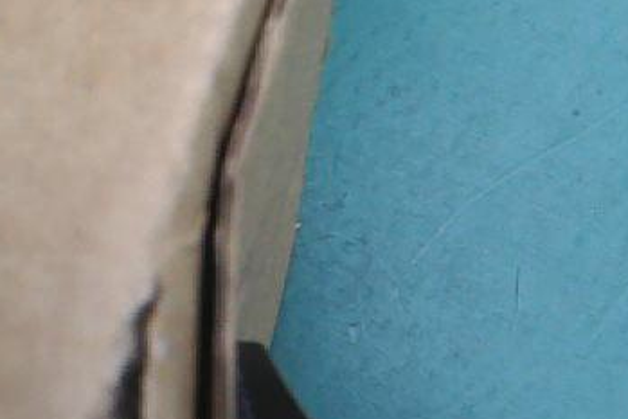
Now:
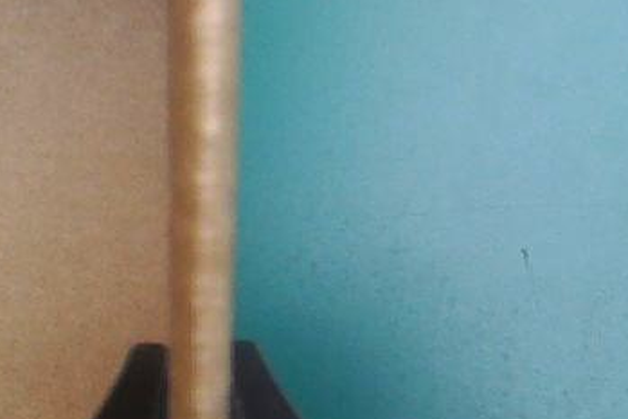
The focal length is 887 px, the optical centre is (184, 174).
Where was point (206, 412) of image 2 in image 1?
moved
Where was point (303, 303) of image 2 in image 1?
out of view
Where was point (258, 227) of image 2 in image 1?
out of view
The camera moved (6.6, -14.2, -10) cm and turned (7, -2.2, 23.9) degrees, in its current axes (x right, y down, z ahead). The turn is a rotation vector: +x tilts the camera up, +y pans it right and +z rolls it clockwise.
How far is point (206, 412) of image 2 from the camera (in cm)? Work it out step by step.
Match in image 1: it moved, so can't triangulate
Depth by eye ≈ 8.2 cm
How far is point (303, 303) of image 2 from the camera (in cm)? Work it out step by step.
Match in image 1: out of view, so can't triangulate
Depth by eye ≈ 37.9 cm
